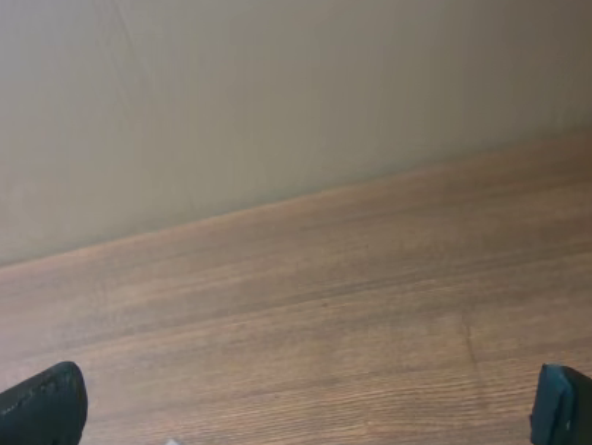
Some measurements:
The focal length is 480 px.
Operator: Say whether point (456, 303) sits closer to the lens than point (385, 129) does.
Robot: yes
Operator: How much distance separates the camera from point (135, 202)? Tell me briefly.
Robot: The depth is 66.2 centimetres.
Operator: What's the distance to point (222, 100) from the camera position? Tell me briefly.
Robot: I'd say 58.5 centimetres.
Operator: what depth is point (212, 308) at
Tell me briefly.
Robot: Looks like 46.1 centimetres.
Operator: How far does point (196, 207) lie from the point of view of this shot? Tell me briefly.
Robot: I'd estimate 66.0 centimetres.
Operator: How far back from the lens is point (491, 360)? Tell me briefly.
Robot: Roughly 31.0 centimetres from the viewpoint.
